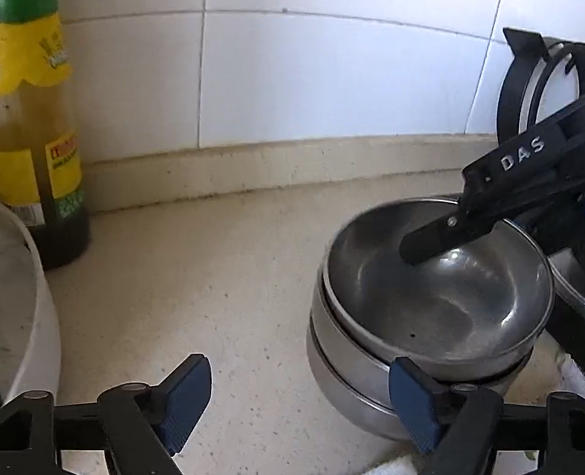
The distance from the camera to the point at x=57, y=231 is 11.5 in.
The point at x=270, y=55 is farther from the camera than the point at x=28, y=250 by 5.1 in.
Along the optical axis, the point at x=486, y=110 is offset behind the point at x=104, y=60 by 7.8 in.
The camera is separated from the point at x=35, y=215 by 10.8 in.
